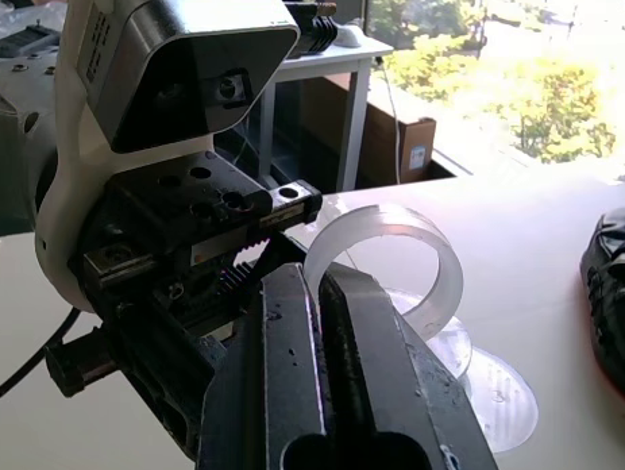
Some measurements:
What's the camera depth reading for the spot at pixel (173, 208)? Give it in centimetres.
~13.2cm

Guess how far the spot at pixel (546, 355) is from the lens. Give it in centimetres.
~41.7cm

For the spot at pixel (31, 114) and the spot at pixel (104, 70), how much farther from the camera is the first? Give it in centimetres.
~5.0cm

Which one's nearer, the spot at pixel (226, 99) or the spot at pixel (517, 335)?
the spot at pixel (226, 99)

What distance is the spot at pixel (99, 372) from the camera at? Give it in centimetres.
~12.9cm

how far is it the spot at pixel (517, 335) to the spot at pixel (546, 355)
Give it in centimetres.
~2.6cm

